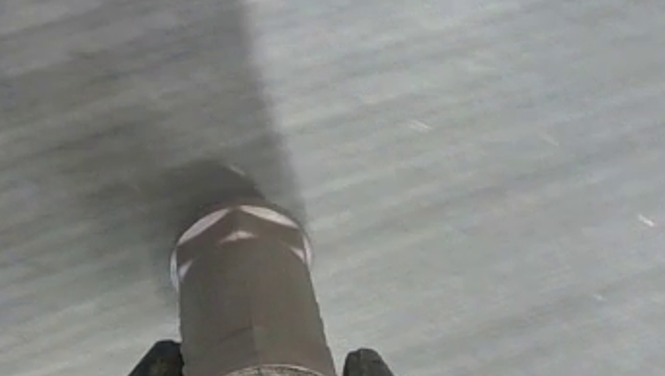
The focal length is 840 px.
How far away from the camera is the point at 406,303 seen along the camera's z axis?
18.3cm

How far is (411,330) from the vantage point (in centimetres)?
18.8

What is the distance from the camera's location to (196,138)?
14.8 cm

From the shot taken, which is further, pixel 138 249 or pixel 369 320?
pixel 369 320

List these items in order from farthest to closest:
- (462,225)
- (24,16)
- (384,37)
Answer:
(462,225)
(384,37)
(24,16)

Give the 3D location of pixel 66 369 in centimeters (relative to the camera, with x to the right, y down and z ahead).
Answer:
(-5.4, 3.7, 16.5)

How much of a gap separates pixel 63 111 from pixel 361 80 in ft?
0.17

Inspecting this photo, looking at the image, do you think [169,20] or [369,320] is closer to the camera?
[169,20]

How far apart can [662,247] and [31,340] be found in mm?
141

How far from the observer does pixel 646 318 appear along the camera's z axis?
0.21 m

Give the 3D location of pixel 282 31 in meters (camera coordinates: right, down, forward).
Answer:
(-0.009, -0.026, 0.143)

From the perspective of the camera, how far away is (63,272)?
153mm

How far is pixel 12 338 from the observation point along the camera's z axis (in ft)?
0.52

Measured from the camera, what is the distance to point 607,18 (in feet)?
0.53

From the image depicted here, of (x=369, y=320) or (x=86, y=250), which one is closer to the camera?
(x=86, y=250)

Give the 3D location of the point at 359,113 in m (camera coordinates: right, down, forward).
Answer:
(0.005, -0.013, 0.156)

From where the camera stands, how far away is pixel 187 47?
139mm

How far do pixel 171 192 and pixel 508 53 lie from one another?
2.63 inches

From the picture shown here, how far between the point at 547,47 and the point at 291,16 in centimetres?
5.0

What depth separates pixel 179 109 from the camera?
0.14 m

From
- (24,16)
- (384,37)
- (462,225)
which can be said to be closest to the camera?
(24,16)

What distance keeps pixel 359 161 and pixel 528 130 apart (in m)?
0.04
